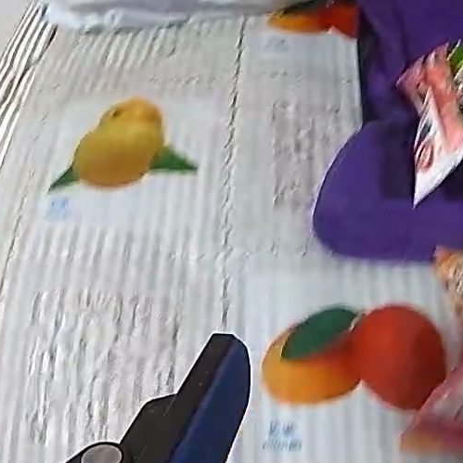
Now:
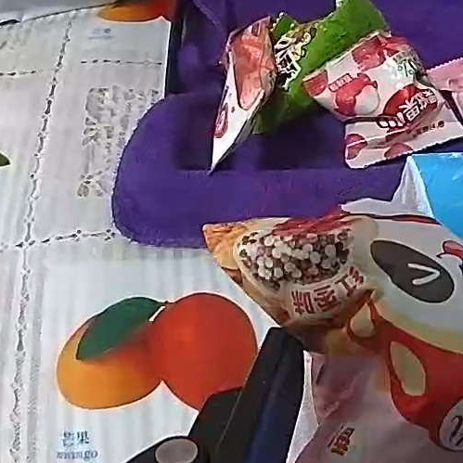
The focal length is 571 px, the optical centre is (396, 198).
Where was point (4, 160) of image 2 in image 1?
[192, 168]
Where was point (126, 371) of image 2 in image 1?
[329, 372]
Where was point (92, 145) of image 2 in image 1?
[282, 159]
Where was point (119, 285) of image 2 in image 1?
[319, 294]
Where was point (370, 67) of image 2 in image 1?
out of view
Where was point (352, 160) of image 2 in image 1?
out of view
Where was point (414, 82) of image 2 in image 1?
out of view
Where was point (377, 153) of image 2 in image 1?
out of view
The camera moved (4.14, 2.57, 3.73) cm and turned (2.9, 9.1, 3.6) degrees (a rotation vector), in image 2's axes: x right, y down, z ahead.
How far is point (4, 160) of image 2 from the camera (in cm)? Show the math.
In image 1: (192, 168)
Lens distortion: too large to triangulate
Estimated depth ≈ 23.8 cm
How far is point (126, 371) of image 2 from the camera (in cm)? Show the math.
In image 1: (329, 372)
Lens distortion: too large to triangulate
Estimated depth ≈ 19.5 cm
